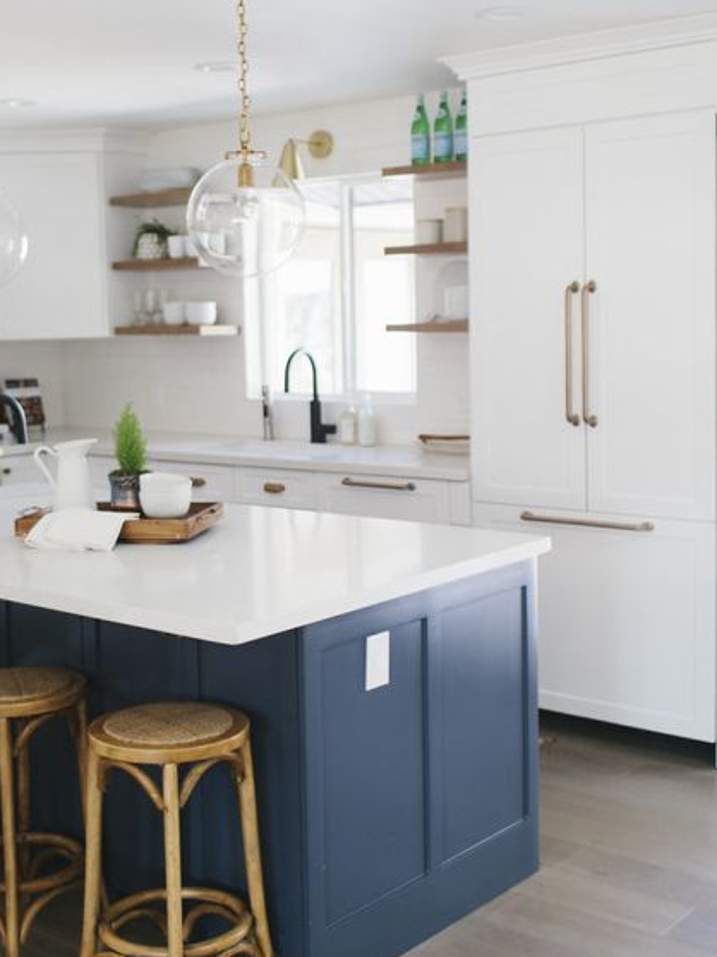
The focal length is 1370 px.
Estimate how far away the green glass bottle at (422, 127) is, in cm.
555.1
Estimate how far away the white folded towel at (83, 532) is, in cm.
368.2
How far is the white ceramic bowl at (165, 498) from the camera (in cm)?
380.9
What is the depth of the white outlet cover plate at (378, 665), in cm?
319.1
